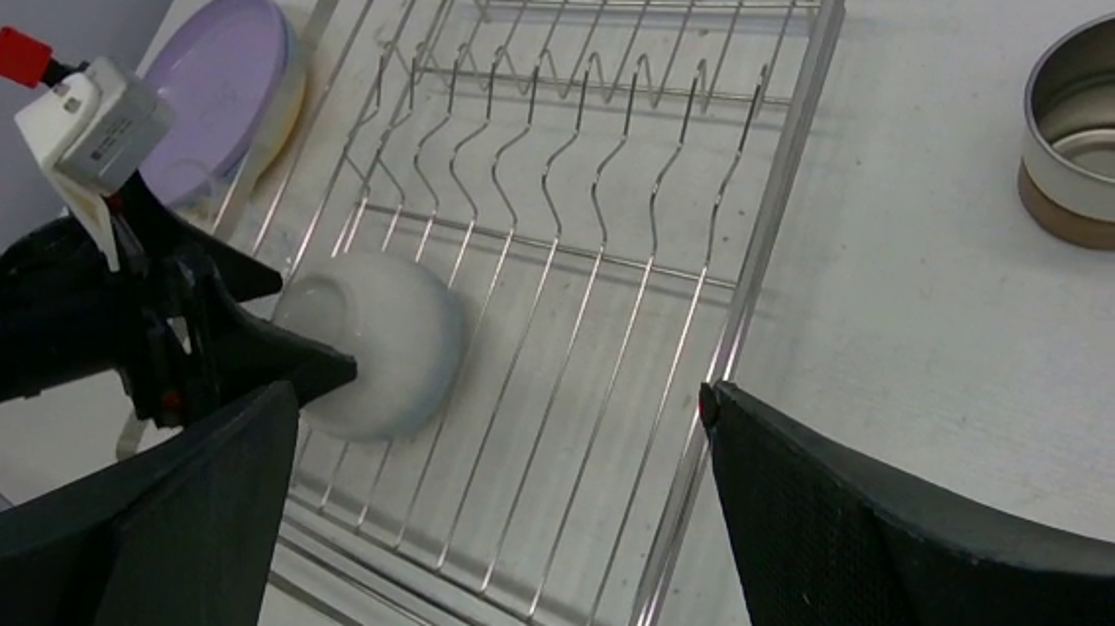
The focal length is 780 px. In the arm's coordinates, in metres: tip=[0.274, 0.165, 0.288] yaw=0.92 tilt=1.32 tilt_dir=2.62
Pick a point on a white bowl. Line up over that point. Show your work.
White bowl: at (375, 305)
Where the gripper would land: (757, 521)
Gap right in the image ~ -0.173 m
Gap up in the image ~ 0.113 m
Image right, in the arm's axes = (cos(yaw), sin(yaw)) = (cos(0.92), sin(0.92)) = (0.606, 0.796)
Image up, in the arm's axes = (-sin(yaw), cos(yaw)) = (-0.796, 0.606)
Move = gap right * image right + gap up * image up = -0.173 * (0.606, 0.796) + 0.113 * (-0.796, 0.606) = (-0.195, -0.069) m
New position = tip + move = (0.274, 0.165) + (-0.195, -0.069) = (0.079, 0.096) m
Distance to move = sqrt((-0.195)**2 + (-0.069)**2) = 0.207 m
Lined up already (within 0.02 m)? 0.207 >= 0.02, so no
